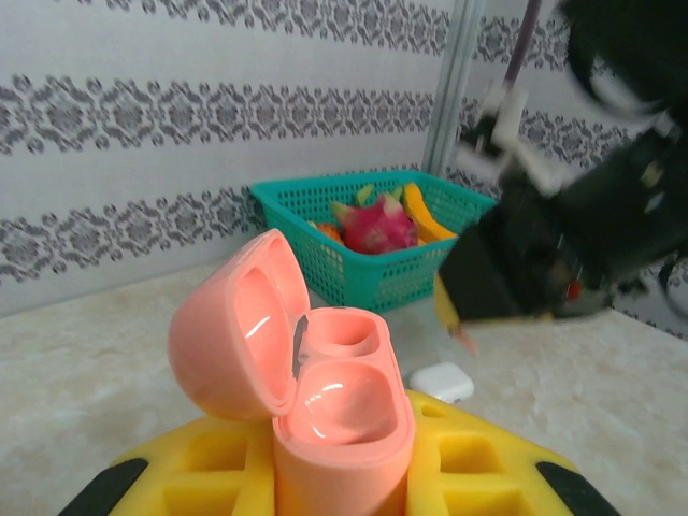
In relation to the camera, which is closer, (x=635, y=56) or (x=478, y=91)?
(x=635, y=56)

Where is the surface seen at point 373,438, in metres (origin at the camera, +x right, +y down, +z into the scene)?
(0.006, 0.027, 0.064)

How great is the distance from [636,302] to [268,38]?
67.5cm

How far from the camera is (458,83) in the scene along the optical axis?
2.558 feet

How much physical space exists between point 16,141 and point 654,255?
503mm

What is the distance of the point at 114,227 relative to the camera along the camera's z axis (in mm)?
488

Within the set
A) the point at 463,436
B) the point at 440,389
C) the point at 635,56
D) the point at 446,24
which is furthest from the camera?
the point at 446,24

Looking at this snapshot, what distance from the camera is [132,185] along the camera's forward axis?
1.587 ft

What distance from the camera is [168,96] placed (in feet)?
1.549

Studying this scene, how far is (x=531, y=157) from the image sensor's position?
9.57 inches

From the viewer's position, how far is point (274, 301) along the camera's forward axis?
3.27 inches

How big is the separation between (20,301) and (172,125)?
253 mm

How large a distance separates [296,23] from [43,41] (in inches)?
11.48

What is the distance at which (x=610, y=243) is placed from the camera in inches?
7.63

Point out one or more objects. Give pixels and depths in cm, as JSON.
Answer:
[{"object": "pink charging case", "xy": [323, 398], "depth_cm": 7.1}]

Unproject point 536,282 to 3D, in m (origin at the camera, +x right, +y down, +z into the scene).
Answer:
(0.098, 0.010, 0.206)

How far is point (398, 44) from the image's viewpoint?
683mm

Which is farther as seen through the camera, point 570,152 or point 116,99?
point 570,152
